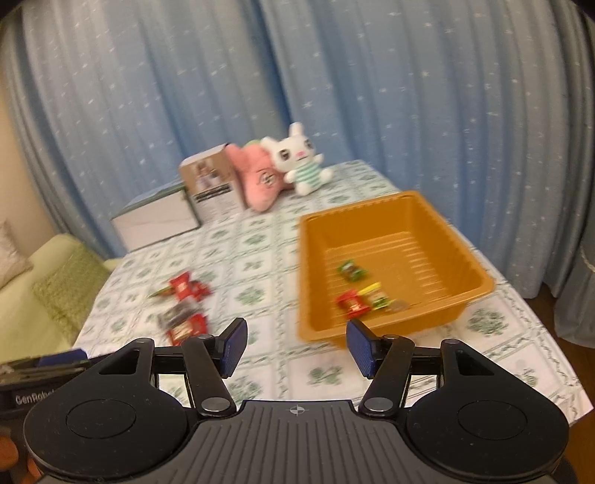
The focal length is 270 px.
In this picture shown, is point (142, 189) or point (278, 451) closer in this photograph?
point (278, 451)

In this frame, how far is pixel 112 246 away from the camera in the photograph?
1328 mm

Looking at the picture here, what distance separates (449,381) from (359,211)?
417 millimetres

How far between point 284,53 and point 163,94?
1.687 ft

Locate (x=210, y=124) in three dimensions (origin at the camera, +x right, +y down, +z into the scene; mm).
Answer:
(-308, -482, 891)

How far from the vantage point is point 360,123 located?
0.833 metres

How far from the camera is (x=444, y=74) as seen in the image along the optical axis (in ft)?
2.099

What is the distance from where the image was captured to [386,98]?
764 mm

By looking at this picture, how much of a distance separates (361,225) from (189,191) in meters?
0.484

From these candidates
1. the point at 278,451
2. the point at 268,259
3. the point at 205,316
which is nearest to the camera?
the point at 278,451

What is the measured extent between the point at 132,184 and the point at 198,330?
1.027m

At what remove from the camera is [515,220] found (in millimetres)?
887

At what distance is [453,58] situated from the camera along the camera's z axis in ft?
2.010

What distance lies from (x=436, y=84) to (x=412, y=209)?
576 millimetres

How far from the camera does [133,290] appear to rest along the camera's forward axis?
0.569 meters

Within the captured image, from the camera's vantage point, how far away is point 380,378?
68 millimetres

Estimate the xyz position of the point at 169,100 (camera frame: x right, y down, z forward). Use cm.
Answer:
(-49.3, -61.1, 87.8)

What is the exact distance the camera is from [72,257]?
43.34 inches

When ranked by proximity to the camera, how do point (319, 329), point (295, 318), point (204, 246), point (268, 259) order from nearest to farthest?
point (319, 329), point (295, 318), point (268, 259), point (204, 246)

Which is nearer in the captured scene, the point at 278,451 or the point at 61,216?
the point at 278,451

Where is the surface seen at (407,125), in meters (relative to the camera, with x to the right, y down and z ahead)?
(0.372, -0.441, 0.801)

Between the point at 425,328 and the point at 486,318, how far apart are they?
0.080 m

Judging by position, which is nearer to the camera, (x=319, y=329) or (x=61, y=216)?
(x=319, y=329)
